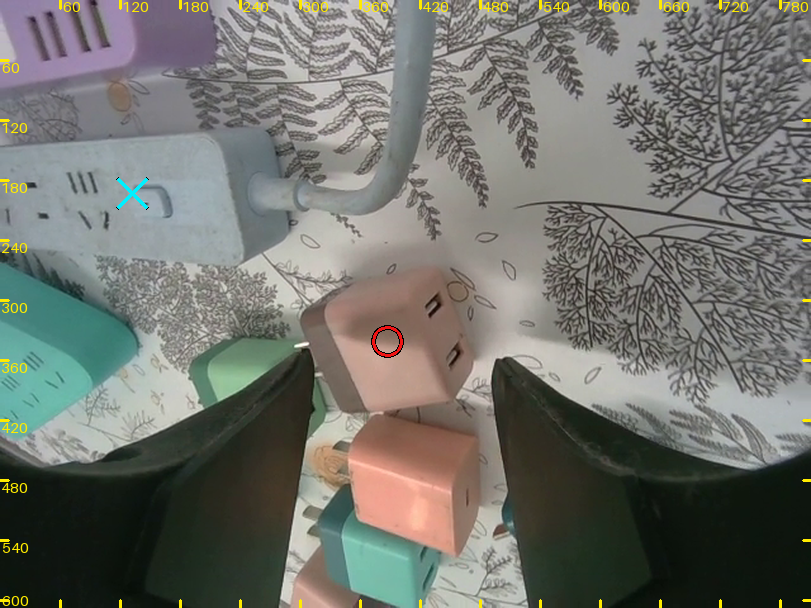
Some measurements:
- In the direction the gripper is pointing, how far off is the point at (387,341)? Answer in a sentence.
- The point at (387,341) lies ahead of the gripper tips, along the gripper axis, by 0.7 cm.
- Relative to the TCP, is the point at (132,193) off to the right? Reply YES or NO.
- NO
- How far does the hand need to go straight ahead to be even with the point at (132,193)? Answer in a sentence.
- In the gripper's forward direction, the gap from the tips to the point at (132,193) measures 5.7 cm.
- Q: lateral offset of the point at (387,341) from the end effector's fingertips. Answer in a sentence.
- Compared with the fingertips, the point at (387,341) sits off to the side by 0.5 cm left.
